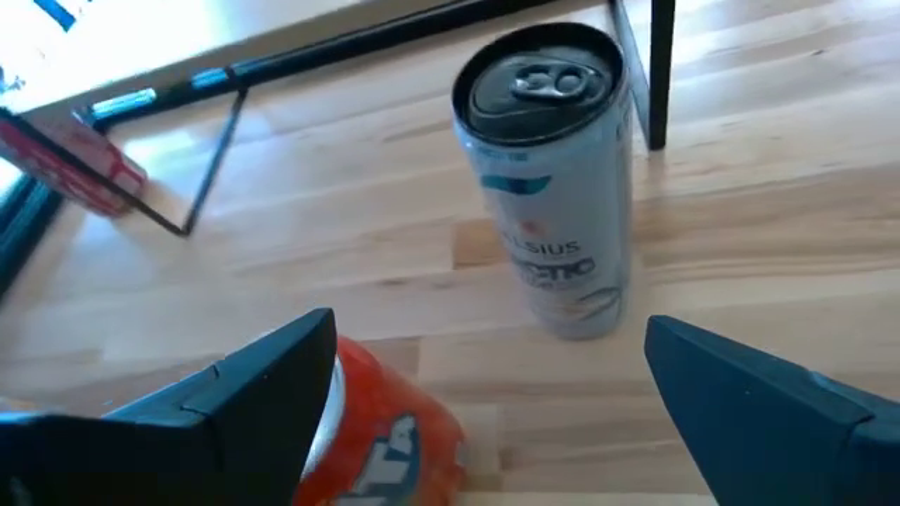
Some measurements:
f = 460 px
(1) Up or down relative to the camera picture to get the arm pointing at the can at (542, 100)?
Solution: Up.
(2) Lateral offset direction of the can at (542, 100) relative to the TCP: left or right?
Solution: Right.
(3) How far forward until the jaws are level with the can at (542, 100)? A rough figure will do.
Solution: Approximately 0.06 metres.
